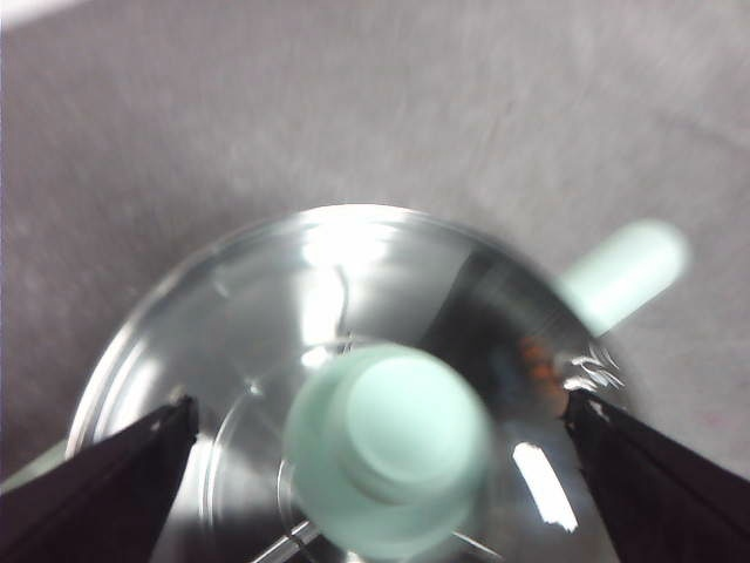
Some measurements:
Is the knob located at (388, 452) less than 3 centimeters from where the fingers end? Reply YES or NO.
YES.
